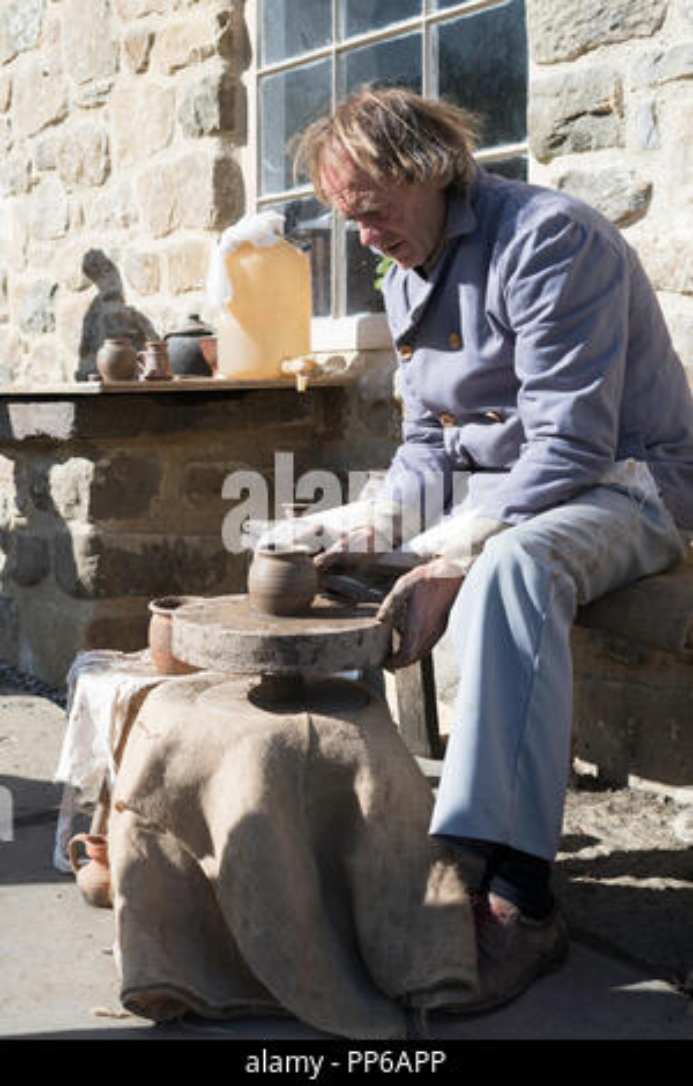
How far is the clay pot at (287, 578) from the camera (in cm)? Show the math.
Endpoints: (247, 582), (318, 582)
True size ≈ 13.0 cm
Apparent size = 318 - 247 = 71 px
Focal length ≈ 1300 px
Depth = focal length * true size / apparent size = 1300 * 13.0 / 71 = 238.0 cm
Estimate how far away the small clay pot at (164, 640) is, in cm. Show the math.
Endpoints: (172, 596), (172, 675)
True size ≈ 16.3 cm
Apparent size = 675 - 596 = 79 px
Depth = focal length * true size / apparent size = 1300 * 16.3 / 79 = 268.2 cm
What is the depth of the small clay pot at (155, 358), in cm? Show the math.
Endpoints: (156, 340), (156, 381)
True size ≈ 13.0 cm
Apparent size = 381 - 340 = 41 px
Depth = focal length * true size / apparent size = 1300 * 13.0 / 41 = 412.2 cm
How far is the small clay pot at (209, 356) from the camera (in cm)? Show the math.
Endpoints: (210, 335), (212, 376)
True size ≈ 13.3 cm
Apparent size = sqrt((212 - 210)^2 + (376 - 335)^2) = 41 px
Depth = focal length * true size / apparent size = 1300 * 13.3 / 41 = 421.7 cm
